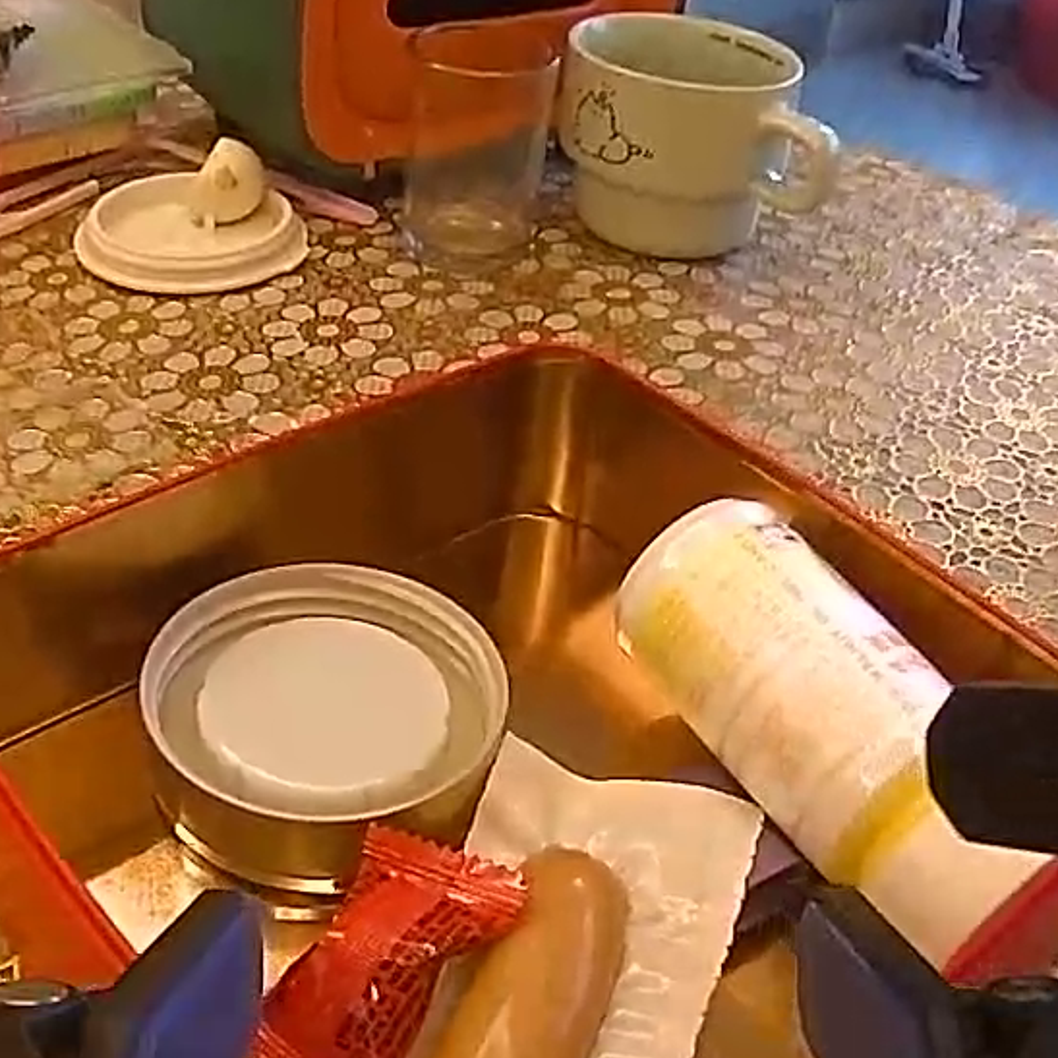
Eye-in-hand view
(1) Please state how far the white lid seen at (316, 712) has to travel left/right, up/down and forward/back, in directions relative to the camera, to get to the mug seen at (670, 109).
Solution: 9.4cm to the right, 19.2cm up, 19.2cm forward
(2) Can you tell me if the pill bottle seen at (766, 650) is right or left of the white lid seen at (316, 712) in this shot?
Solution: right
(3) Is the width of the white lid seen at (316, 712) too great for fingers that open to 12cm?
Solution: no
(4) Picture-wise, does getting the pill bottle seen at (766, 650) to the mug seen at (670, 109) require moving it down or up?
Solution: up
